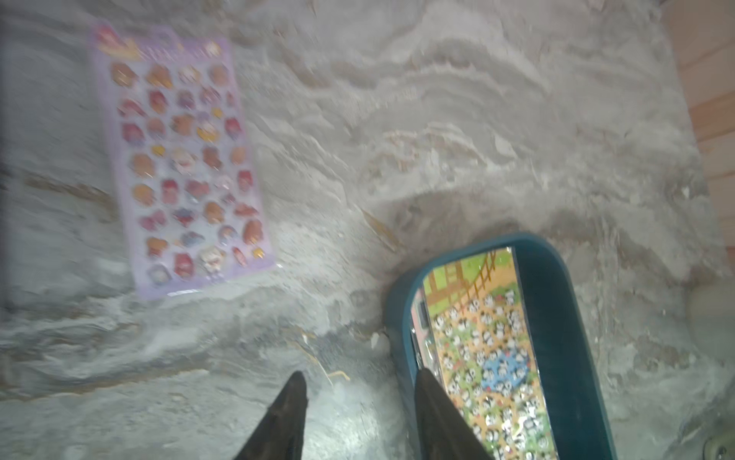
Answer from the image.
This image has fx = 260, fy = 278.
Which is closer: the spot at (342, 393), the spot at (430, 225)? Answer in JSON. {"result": "spot at (342, 393)"}
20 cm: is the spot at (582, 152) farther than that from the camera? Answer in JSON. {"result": true}
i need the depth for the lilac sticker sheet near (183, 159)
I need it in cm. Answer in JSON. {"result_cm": 20.3}
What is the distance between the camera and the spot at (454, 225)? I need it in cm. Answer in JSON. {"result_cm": 27.0}
